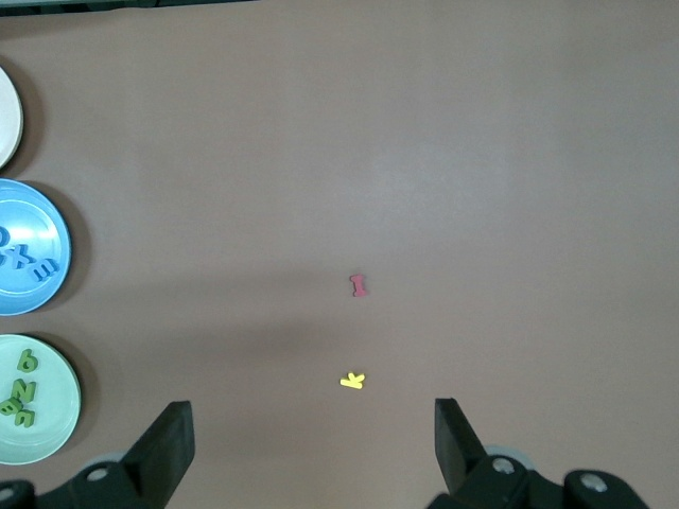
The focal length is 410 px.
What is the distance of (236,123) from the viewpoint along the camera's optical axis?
592 mm

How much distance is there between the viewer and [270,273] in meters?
0.609

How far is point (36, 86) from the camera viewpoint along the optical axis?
1.941 feet

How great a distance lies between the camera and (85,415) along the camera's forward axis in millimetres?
630

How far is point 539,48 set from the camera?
0.578 metres

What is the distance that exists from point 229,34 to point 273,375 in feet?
1.651

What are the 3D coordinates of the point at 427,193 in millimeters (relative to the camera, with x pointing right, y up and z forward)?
(123, 91, 597)

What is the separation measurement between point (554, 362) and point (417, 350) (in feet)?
0.680

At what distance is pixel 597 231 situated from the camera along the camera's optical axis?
59.7 centimetres

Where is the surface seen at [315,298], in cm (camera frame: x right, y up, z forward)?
(-3.9, -6.3, 61.1)

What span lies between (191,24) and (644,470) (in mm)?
947

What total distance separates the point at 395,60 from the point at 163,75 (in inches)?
13.13

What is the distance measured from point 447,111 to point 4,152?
642 millimetres

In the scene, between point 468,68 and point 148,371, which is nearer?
point 468,68

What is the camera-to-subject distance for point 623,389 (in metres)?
0.615

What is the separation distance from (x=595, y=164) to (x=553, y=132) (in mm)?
79

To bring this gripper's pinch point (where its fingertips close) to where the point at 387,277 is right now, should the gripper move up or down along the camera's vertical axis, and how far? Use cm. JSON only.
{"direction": "up", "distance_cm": 2.9}

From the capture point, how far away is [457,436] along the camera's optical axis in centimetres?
12.0

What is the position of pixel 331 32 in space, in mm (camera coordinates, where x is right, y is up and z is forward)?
(-15, 319, 581)

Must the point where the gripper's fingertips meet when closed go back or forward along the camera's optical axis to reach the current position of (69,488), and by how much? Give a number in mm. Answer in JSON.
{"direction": "back", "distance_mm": 65}

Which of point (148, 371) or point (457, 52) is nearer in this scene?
point (457, 52)

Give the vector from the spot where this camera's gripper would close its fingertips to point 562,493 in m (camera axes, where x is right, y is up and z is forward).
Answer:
(0.064, 0.002, -0.065)

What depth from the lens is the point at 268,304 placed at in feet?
2.009

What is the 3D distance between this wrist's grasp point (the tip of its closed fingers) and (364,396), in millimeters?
484
